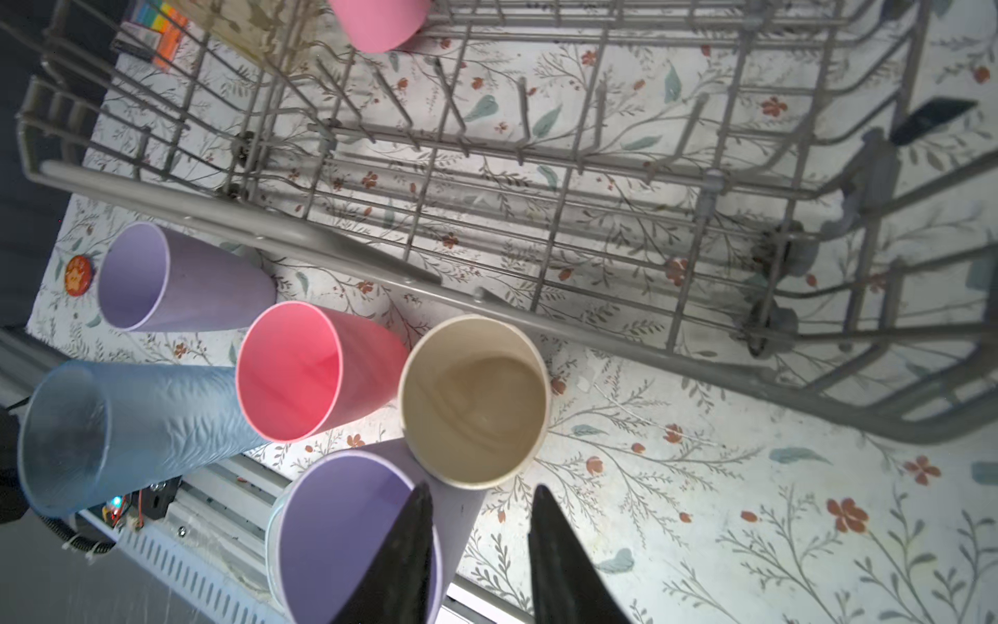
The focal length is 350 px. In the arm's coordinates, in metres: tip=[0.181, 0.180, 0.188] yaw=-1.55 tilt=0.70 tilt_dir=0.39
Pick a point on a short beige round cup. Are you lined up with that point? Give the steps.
Short beige round cup: pixel (462, 445)
Where the gripper would land if lowered vertically: (524, 446)
Gap right in the picture ≈ -0.046 m
Gap up in the picture ≈ -0.009 m
Picture right, in the arm's axes = (cos(yaw), sin(yaw)) = (cos(-1.55), sin(-1.55)) = (0.021, -1.000)
Picture up, in the arm's axes = (-sin(yaw), cos(yaw)) = (1.000, 0.021)
Move = gap right × picture right + gap up × picture up = -0.046 × (0.021, -1.000) + (-0.009) × (1.000, 0.021) = (-0.010, 0.046) m
Goal = tip + move = (0.181, 0.180) + (-0.010, 0.046) = (0.171, 0.226) m
Distance to move = √((-0.010)² + 0.046²) = 0.047 m
Lined up (within 0.02 m)? 0.047 ≥ 0.02, so no
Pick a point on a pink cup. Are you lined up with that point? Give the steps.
Pink cup: pixel (320, 362)
Where the gripper would land if lowered vertically: (524, 446)
Gap right in the picture ≈ -0.174 m
Gap up in the picture ≈ 0.042 m
Picture right, in the arm's axes = (cos(yaw), sin(yaw)) = (cos(-1.55), sin(-1.55)) = (0.021, -1.000)
Picture up, in the arm's axes = (-sin(yaw), cos(yaw)) = (1.000, 0.021)
Move = gap right × picture right + gap up × picture up = -0.174 × (0.021, -1.000) + 0.042 × (1.000, 0.021) = (0.038, 0.175) m
Goal = tip + move = (0.181, 0.180) + (0.038, 0.175) = (0.219, 0.355) m
Distance to move = √(0.038² + 0.175²) = 0.179 m
Lined up (within 0.02 m)? 0.179 ≥ 0.02, so no
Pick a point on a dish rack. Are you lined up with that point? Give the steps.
Dish rack: pixel (667, 274)
Where the gripper would land if lowered vertically: (524, 446)
Gap right in the picture ≈ 0.090 m
Gap up in the picture ≈ 0.096 m
Picture right, in the arm's axes = (cos(yaw), sin(yaw)) = (cos(-1.55), sin(-1.55)) = (0.021, -1.000)
Picture up, in the arm's axes = (-sin(yaw), cos(yaw)) = (1.000, 0.021)
Move = gap right × picture right + gap up × picture up = 0.090 × (0.021, -1.000) + 0.096 × (1.000, 0.021) = (0.098, -0.088) m
Goal = tip + move = (0.181, 0.180) + (0.098, -0.088) = (0.279, 0.092) m
Distance to move = √(0.098² + (-0.088)²) = 0.132 m
Lined up (within 0.02 m)? 0.132 ≥ 0.02, so no
